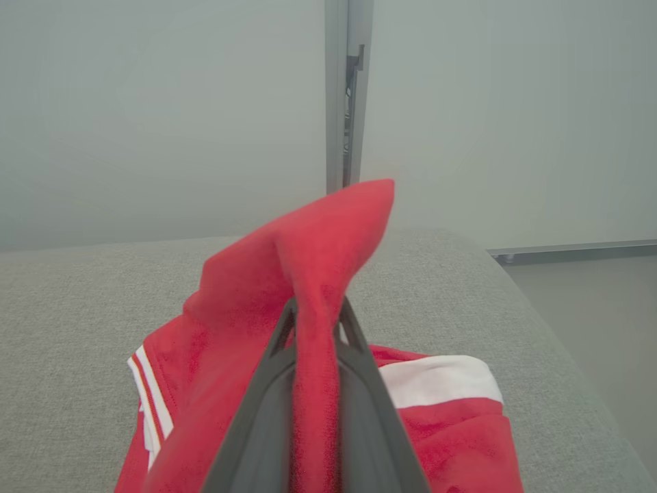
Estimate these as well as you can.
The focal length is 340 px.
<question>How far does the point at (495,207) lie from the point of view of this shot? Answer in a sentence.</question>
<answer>Along the camera's viewing axis, the point at (495,207) is 744 mm out.</answer>
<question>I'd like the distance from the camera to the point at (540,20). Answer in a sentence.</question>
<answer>Measured from the camera, the point at (540,20) is 506 mm away.</answer>
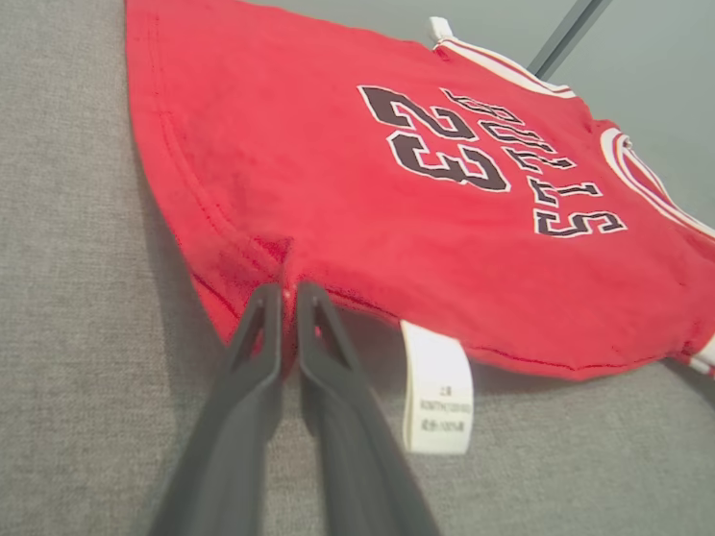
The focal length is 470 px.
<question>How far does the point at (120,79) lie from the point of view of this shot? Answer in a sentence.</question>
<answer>Along the camera's viewing axis, the point at (120,79) is 212 mm out.</answer>
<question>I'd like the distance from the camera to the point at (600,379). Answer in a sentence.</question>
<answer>Measured from the camera, the point at (600,379) is 232 mm away.</answer>
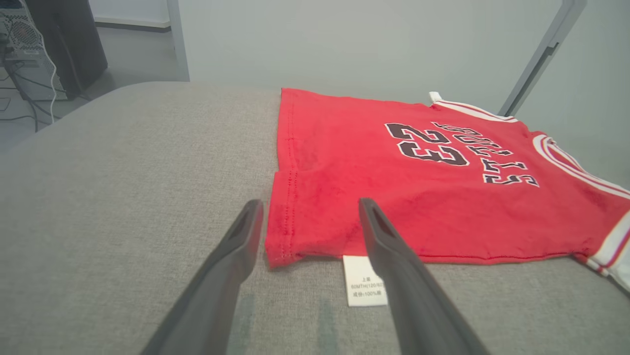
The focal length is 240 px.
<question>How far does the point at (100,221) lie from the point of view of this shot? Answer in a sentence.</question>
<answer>Along the camera's viewing axis, the point at (100,221) is 167 mm out.</answer>
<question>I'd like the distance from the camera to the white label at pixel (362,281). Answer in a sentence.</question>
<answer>Measured from the camera, the white label at pixel (362,281) is 154 mm away.</answer>
